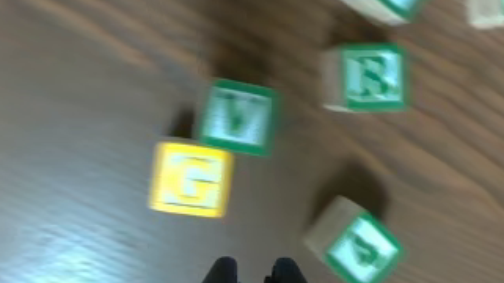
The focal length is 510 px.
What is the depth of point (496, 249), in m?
0.28
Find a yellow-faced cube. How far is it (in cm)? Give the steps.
Pixel: (192, 175)
Edge pixels: (154, 174), (229, 184)
Span in the image = sqrt((229 - 154)**2 + (184 - 174)**2) = 76 px
Actual span ~ 3.3 cm
Depth = focal length * actual span / span in the image = 510 * 3.3 / 76 = 22.1 cm
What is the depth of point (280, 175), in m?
0.26
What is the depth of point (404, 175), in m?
0.27
